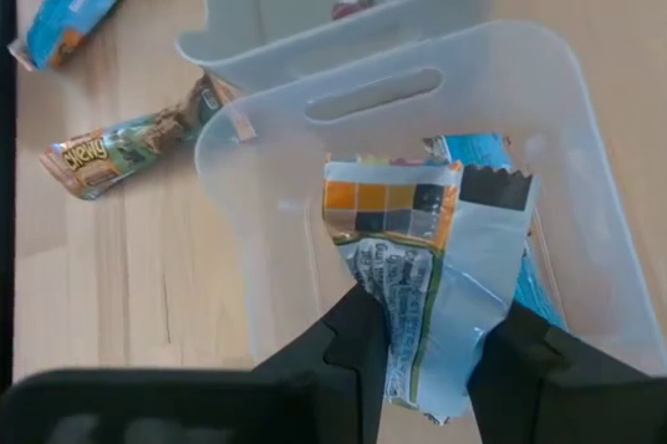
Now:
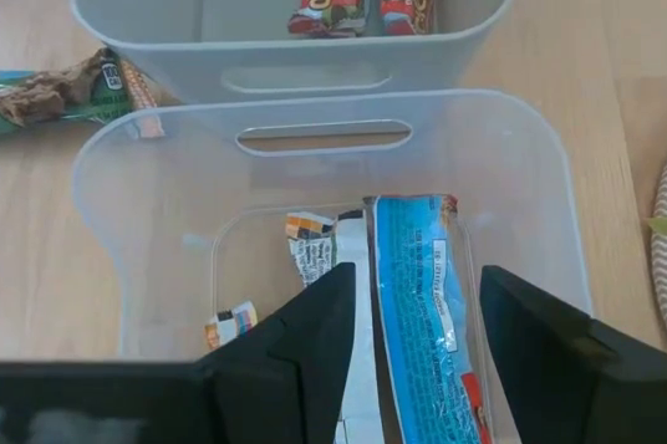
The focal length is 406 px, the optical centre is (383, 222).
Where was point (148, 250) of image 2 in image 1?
[263, 229]
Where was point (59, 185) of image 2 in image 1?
[191, 194]
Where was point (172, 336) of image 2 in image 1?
[294, 292]
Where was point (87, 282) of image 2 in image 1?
[226, 262]
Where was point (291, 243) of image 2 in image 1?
hidden
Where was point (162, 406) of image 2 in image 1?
on the gripper
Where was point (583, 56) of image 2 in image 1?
out of view
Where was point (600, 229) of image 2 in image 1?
out of view
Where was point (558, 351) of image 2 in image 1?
on the gripper
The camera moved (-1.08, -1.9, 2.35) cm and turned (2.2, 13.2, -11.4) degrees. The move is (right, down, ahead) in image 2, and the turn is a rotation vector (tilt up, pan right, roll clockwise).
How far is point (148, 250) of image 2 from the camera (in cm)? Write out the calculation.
Match in image 1: (263, 229)
Lens distortion: small
Without the rotation = (263, 229) rotated by (-2.2, -13.2, 11.4) degrees = (152, 210)
Parallax in y = 210 - 250 = -40 px
Pixels from centre = 210 - 222 = -12 px
Depth = (focal length * move down - pixels from centre * move ahead) / parallax = (406 * (-1.9) - (-12) * 2.35) / (-40) = (-771.4 - (-28.2)) / (-40) = -743.2 / (-40) = 18.6 cm
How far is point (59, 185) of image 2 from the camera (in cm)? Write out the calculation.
Match in image 1: (191, 194)
Lens distortion: small
Without the rotation = (191, 194) rotated by (-2.2, -13.2, 11.4) degrees = (72, 153)
Parallax in y = 153 - 185 = -32 px
Pixels from centre = 153 - 222 = -69 px
Depth = (focal length * move down - pixels from centre * move ahead) / parallax = (406 * (-1.9) - (-69) * 2.35) / (-32) = (-771.4 - (-162.15)) / (-32) = -609.25 / (-32) = 19.0 cm
